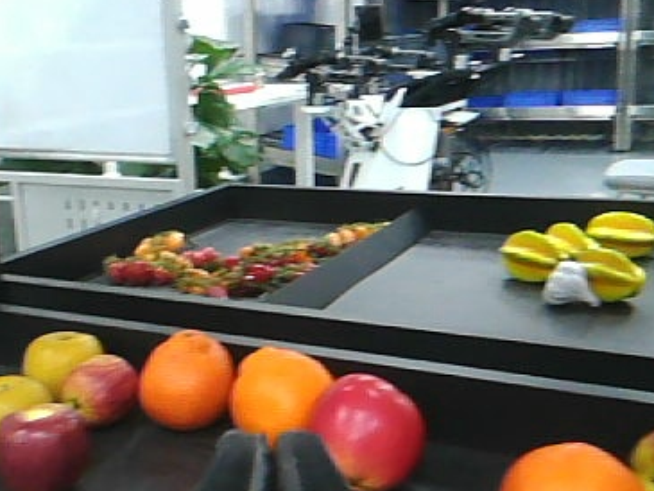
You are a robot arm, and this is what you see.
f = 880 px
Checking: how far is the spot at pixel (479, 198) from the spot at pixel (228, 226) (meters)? Around 0.49m
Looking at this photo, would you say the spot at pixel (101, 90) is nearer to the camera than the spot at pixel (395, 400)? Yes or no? No
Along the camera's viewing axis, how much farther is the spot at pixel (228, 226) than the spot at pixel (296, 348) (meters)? Around 0.87m
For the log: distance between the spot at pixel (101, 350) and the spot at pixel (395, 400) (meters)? Around 0.39m
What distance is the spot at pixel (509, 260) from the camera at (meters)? Around 1.31m
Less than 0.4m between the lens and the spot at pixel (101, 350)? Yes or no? No
